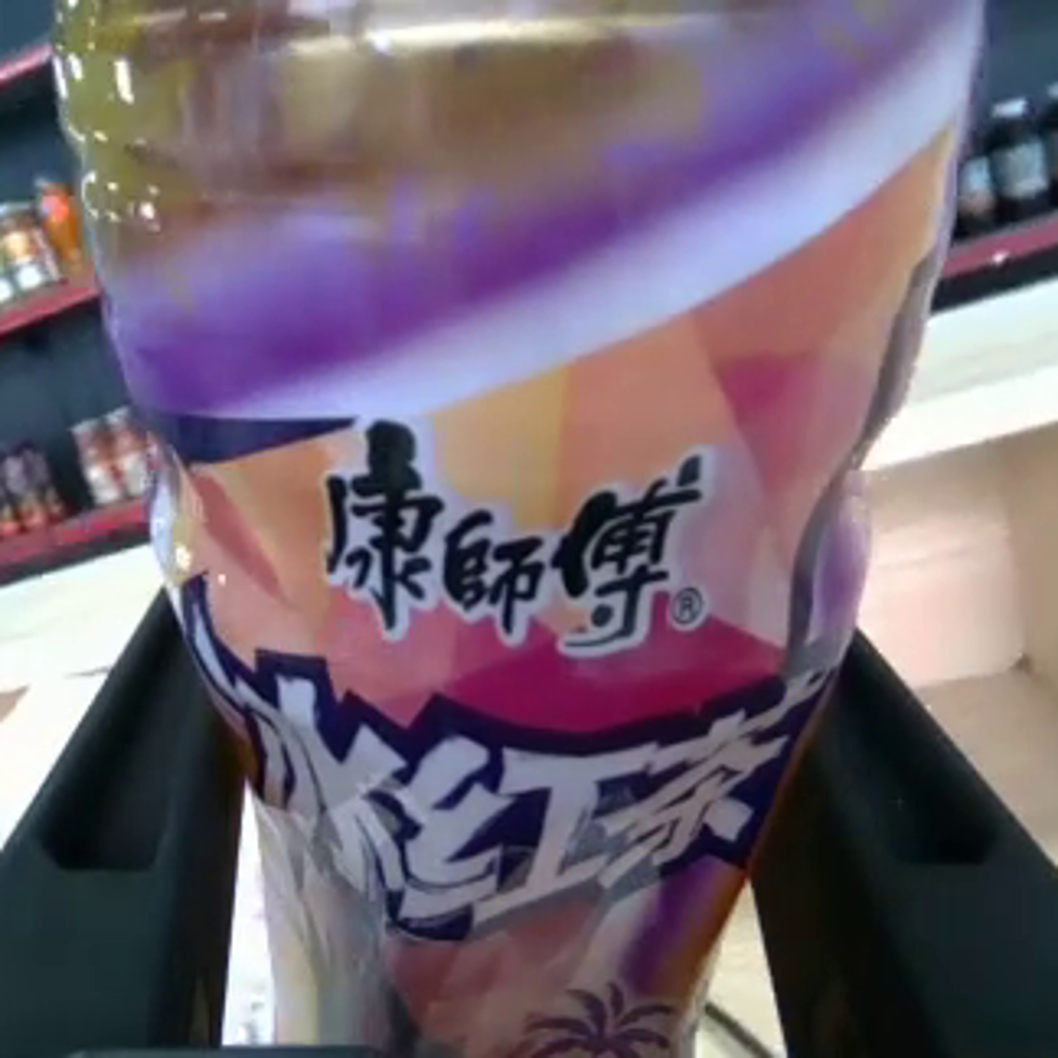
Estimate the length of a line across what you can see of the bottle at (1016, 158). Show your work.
Actual span ≈ 17.5 cm
Opposite edges: (1005, 103), (1029, 218)
Apparent span = √((1029 − 1005)² + (218 − 103)²) = 117 px
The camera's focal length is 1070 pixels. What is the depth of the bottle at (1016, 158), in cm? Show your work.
Distance from the camera = focal length × actual span / apparent span = 1070 × 17.5 / 117 = 160.0 cm
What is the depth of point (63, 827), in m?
0.084
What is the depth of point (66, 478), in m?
2.096
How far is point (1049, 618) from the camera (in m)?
0.499
